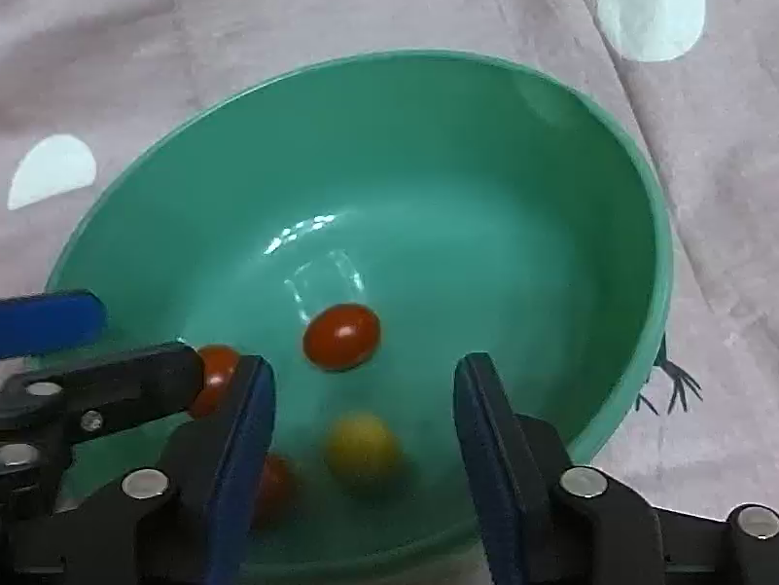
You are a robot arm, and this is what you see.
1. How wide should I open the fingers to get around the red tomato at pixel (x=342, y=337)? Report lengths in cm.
about 3.1 cm
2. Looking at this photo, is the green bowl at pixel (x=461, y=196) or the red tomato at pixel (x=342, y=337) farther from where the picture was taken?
the green bowl
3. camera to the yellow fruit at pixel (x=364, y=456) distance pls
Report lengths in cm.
about 18.8 cm
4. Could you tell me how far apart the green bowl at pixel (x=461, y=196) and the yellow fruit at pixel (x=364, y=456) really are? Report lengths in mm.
about 123 mm
